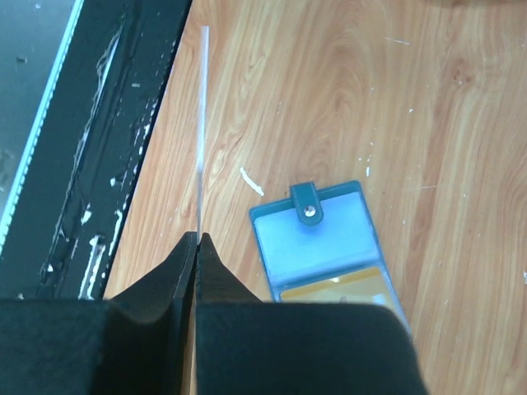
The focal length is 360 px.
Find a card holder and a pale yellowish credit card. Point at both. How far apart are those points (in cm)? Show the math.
Card holder: at (319, 248), depth ≈ 31.1 cm
Pale yellowish credit card: at (358, 287), depth ≈ 29.4 cm
Difference in the image plane ≈ 4.0 cm
Depth difference = 31.1 − 29.4 = 1.7 cm
Straight-line distance = √(difference in the image plane² + depth difference²) = √(4.0² + 1.7²) = 4.3 cm
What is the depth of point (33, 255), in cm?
35.7
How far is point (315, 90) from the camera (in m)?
0.343
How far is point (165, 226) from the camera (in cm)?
34.5
